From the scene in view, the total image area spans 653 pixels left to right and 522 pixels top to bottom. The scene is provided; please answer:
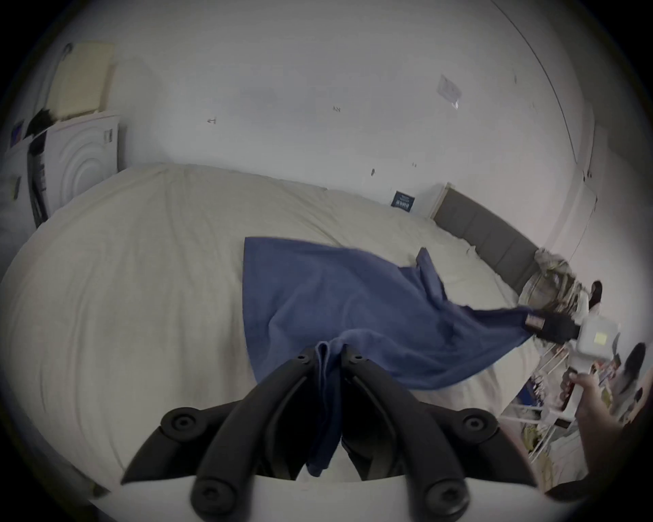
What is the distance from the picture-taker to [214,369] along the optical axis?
0.19 meters

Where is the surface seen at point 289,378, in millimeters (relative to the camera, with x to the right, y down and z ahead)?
(-16, 50, 72)

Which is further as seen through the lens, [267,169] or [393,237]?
[267,169]

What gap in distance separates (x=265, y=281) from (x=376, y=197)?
1084 millimetres

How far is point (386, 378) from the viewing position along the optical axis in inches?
2.78

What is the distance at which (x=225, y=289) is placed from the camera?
0.948 feet

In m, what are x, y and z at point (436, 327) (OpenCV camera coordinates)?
(0.219, 0.132, 0.334)

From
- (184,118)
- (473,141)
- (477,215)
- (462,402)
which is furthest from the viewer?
(473,141)

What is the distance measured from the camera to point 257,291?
307 mm

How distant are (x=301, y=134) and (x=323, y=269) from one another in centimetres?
86.3

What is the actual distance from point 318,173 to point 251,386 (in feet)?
3.54

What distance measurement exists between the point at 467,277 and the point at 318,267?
0.66 metres

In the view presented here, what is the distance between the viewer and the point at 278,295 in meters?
0.31

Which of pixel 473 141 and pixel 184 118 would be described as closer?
pixel 184 118

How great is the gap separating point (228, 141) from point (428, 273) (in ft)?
3.60

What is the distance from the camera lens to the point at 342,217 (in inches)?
27.94

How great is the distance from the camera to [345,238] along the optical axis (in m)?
0.57

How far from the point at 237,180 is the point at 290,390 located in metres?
0.86

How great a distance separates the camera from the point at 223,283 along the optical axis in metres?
0.30

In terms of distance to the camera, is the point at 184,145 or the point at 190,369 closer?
the point at 190,369

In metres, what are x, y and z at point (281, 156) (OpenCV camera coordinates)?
(-0.250, -0.572, 0.940)

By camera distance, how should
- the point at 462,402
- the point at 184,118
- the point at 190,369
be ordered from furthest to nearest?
the point at 184,118, the point at 462,402, the point at 190,369

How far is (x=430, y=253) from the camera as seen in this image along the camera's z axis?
721 mm
